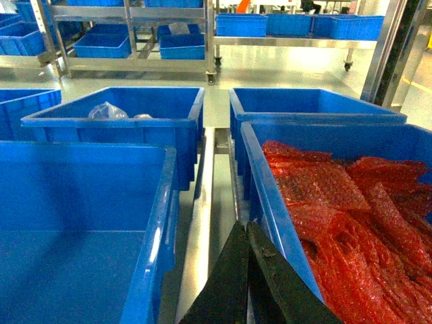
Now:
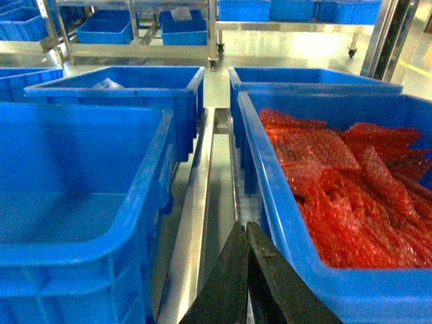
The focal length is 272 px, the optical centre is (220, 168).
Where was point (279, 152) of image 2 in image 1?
[284, 189]
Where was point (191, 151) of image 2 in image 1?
[192, 179]
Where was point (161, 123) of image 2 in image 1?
[165, 166]
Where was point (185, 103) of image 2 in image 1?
[187, 133]
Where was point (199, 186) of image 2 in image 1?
[202, 222]
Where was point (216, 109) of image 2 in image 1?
[215, 129]
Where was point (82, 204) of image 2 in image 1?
[80, 244]
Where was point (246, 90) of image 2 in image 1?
[249, 121]
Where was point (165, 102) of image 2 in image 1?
[166, 131]
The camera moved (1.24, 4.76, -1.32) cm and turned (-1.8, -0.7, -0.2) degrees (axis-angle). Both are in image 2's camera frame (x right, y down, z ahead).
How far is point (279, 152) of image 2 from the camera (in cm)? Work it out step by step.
Match in image 1: (284, 189)
Lens distortion: small
Corrected for the turn = (284, 189) rotated by (1.8, 0.7, 0.2) degrees = (287, 181)
Disparity in y = 181 − 152 = 29 px
Pixels from centre = 181 − 168 = 13 px
Depth = (focal length × move down − pixels from centre × move ahead) ÷ disparity = (272 × 4.76 − 13 × (-1.32)) ÷ 29 = (1294.72 − (-17.16)) ÷ 29 = 1311.88 ÷ 29 = 45.2 cm
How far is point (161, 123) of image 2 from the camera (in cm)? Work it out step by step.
Match in image 1: (165, 166)
Lens distortion: small
Corrected for the turn = (165, 166) rotated by (1.8, 0.7, 0.2) degrees = (168, 157)
Disparity in y = 157 − 123 = 34 px
Pixels from centre = 157 − 168 = -11 px
Depth = (focal length × move down − pixels from centre × move ahead) ÷ disparity = (272 × 4.76 − (-11) × (-1.32)) ÷ 34 = (1294.72 − 14.52) ÷ 34 = 1280.2 ÷ 34 = 37.7 cm
